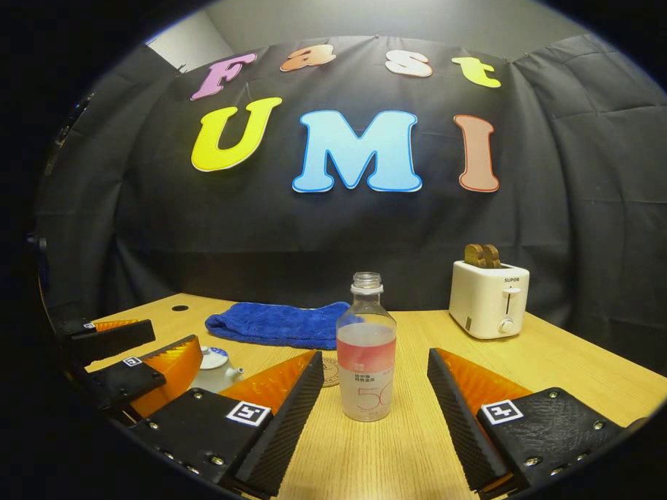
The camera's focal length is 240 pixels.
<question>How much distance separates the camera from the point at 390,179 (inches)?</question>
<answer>About 22.7 inches.</answer>
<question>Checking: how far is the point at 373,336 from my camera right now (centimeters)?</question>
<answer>It's roughly 18.1 centimeters from the lens.</answer>
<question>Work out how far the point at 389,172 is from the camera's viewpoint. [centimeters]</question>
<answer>Roughly 57.5 centimeters from the viewpoint.</answer>
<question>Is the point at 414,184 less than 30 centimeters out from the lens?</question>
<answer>no</answer>
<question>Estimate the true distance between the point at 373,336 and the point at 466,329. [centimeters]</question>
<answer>roughly 33.4 centimeters</answer>
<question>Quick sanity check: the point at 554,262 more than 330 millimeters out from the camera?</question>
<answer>yes</answer>
